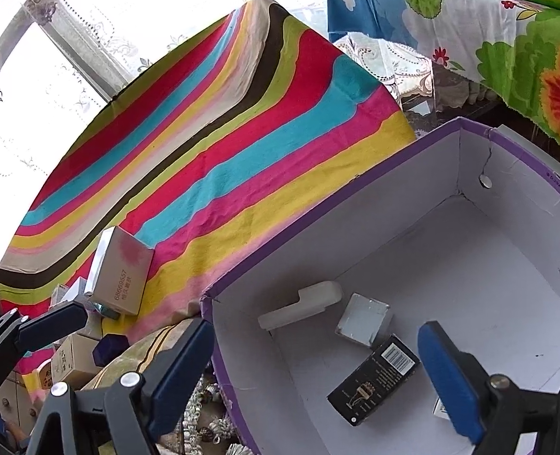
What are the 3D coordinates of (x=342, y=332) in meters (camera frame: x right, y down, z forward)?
(0.056, 0.097, 0.244)

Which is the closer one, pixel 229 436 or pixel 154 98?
pixel 229 436

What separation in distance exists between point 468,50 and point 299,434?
0.48 m

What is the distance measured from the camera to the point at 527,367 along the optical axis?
6.32 inches

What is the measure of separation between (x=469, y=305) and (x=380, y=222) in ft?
0.41

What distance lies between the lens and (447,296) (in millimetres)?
240

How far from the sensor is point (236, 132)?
395 millimetres

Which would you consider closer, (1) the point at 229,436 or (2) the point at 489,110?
(1) the point at 229,436

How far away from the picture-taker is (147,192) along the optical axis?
1.459 feet

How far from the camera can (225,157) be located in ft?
1.21

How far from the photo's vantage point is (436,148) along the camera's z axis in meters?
0.23

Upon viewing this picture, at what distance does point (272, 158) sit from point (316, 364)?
0.23 metres

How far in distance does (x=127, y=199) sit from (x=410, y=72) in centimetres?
94.5

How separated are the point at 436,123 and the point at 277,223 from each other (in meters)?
0.94

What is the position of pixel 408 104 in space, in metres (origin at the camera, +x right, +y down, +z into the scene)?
(0.481, -0.487, 0.942)

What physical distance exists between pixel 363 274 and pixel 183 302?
0.627 feet

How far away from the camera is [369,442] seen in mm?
201

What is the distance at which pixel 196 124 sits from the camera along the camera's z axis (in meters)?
0.49

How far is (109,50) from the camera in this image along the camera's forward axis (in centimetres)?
52.6

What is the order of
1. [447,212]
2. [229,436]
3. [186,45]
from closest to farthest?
[229,436], [447,212], [186,45]

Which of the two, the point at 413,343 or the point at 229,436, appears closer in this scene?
the point at 229,436

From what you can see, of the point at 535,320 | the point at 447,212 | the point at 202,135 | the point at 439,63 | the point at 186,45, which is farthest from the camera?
the point at 186,45

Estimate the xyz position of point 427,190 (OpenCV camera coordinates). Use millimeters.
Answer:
(153, -41, 267)
